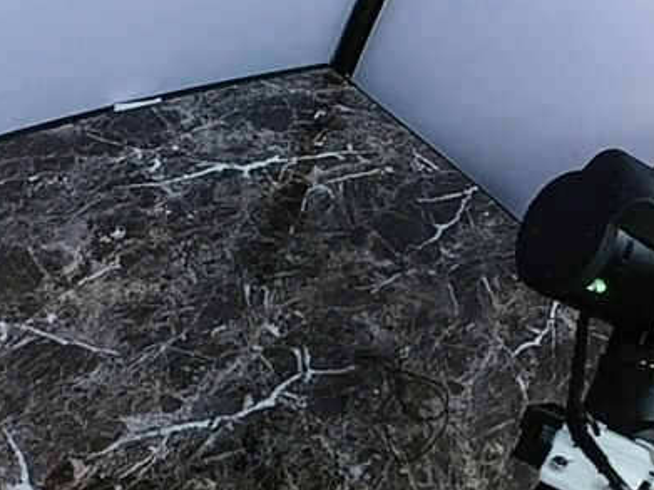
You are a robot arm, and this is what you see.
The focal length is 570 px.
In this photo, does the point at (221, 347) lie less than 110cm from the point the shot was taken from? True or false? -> true
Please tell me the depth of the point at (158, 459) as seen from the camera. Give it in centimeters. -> 36.7cm
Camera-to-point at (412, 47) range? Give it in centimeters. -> 82.5cm
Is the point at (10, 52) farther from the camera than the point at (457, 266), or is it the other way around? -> the point at (457, 266)
